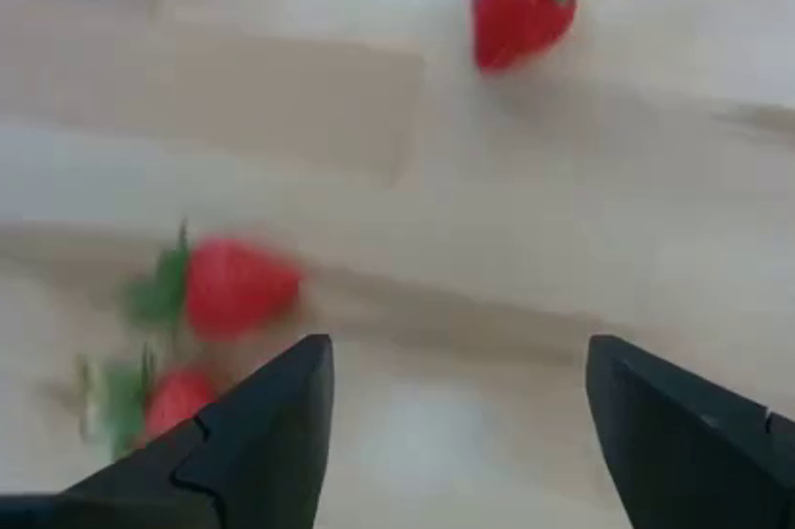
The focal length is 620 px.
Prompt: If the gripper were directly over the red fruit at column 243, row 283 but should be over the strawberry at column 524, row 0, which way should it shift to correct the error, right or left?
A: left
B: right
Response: B

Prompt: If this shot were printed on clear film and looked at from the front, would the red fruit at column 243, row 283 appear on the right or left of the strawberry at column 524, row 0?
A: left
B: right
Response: A

